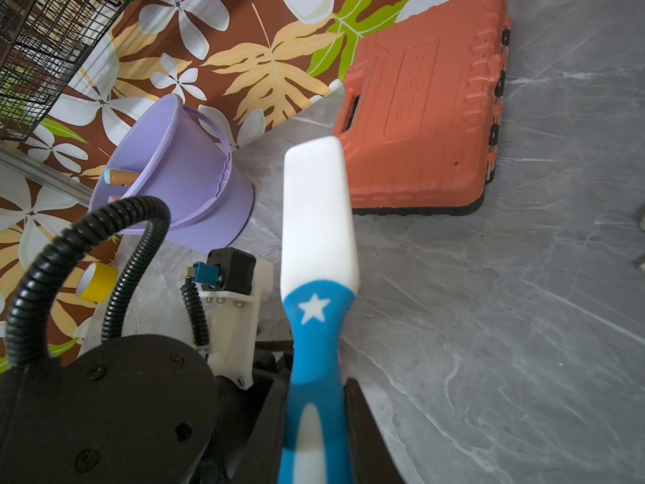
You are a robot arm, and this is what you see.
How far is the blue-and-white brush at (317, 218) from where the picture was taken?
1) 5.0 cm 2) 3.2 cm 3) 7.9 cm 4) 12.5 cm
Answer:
4
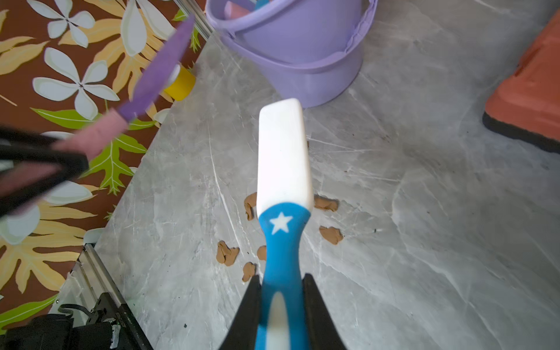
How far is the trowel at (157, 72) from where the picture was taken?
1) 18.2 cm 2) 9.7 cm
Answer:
1
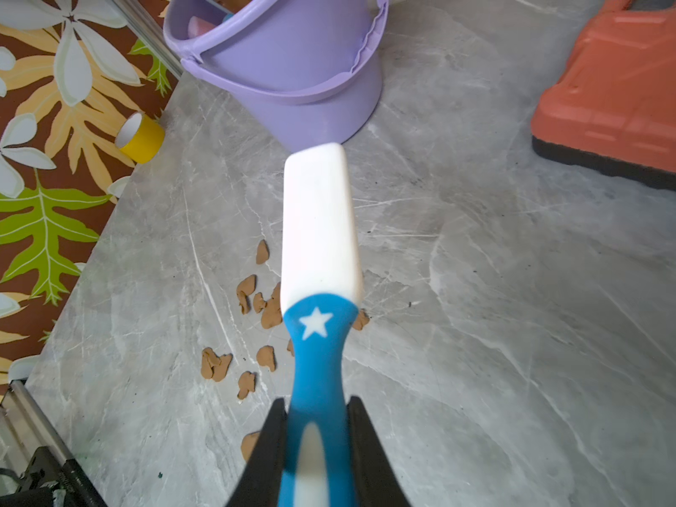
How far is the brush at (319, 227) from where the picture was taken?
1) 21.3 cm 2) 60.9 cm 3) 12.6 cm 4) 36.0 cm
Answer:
3
